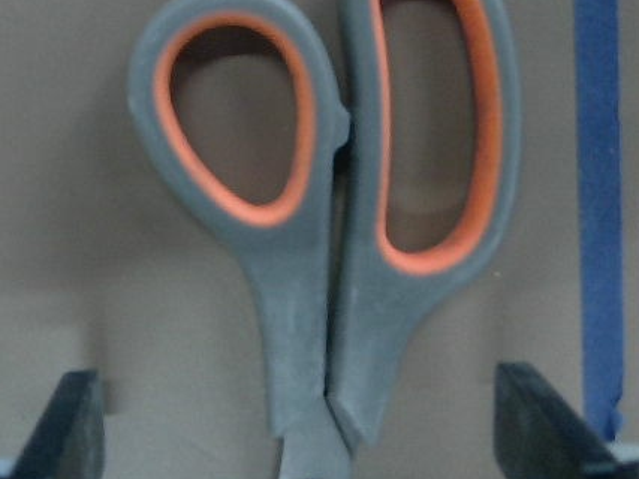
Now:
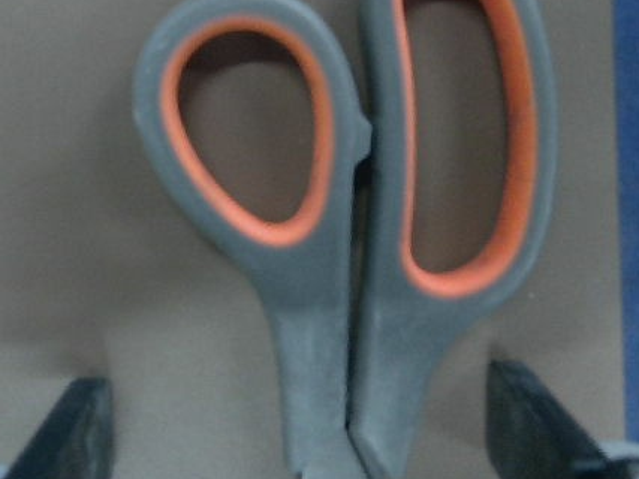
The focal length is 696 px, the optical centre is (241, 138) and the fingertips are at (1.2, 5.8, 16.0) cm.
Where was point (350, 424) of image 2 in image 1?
[328, 392]
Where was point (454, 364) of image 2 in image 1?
[424, 336]
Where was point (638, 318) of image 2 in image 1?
[595, 295]
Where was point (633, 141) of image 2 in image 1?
[592, 131]
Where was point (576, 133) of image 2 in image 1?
[540, 124]
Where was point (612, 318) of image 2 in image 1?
[572, 295]
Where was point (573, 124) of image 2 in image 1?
[537, 115]
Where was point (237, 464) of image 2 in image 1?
[223, 430]
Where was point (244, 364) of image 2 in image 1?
[230, 336]
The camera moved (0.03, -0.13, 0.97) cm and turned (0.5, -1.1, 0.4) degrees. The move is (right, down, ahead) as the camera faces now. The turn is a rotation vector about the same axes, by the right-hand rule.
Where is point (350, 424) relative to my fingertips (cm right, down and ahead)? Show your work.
Same point in image 1: (328, 392)
Lens distortion: small
With the camera's turn undone = (328, 392) rotated by (-0.5, 1.1, -0.4) degrees = (344, 399)
Parallax in y = 399 - 424 = -25 px
Pixels from centre = 399 - 138 = 261 px
Depth = (focal length × move down - pixels from centre × move ahead) / parallax = (696 × (-0.13) - 261 × 0.97) / (-25) = (-90.48 - 253.17) / (-25) = -343.65 / (-25) = 13.7 cm
Right of the camera = (x - centre x) × depth / focal length = (350 - 241) × 13.7 / 696 = 2.1 cm
Down from the camera = (y - centre y) × depth / focal length = (424 - 138) × 13.7 / 696 = 5.6 cm
Offset = (right, down, depth) - fingertips = (2.1, 5.6, 13.7) - (1.2, 5.8, 16.0) = (0.9, -0.2, -2.3) cm
Is that point where the fingertips would close? yes
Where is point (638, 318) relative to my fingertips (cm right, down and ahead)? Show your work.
Same point in image 1: (595, 295)
Lens distortion: small
With the camera's turn undone = (595, 295) rotated by (-0.5, 1.1, -0.4) degrees = (614, 300)
Parallax in x = 614 - 638 = -24 px
Pixels from centre = 614 - 241 = 373 px
Depth = (focal length × move right - pixels from centre × move ahead) / parallax = (696 × 0.03 - 373 × 0.97) / (-24) = (20.88 - 361.81) / (-24) = -340.93 / (-24) = 14.2 cm
Right of the camera = (x - centre x) × depth / focal length = (638 - 241) × 14.2 / 696 = 8.1 cm
Down from the camera = (y - centre y) × depth / focal length = (318 - 138) × 14.2 / 696 = 3.7 cm
Offset = (right, down, depth) - fingertips = (8.1, 3.7, 14.2) - (1.2, 5.8, 16.0) = (6.9, -2.1, -1.8) cm
Is that point where the fingertips would close? no
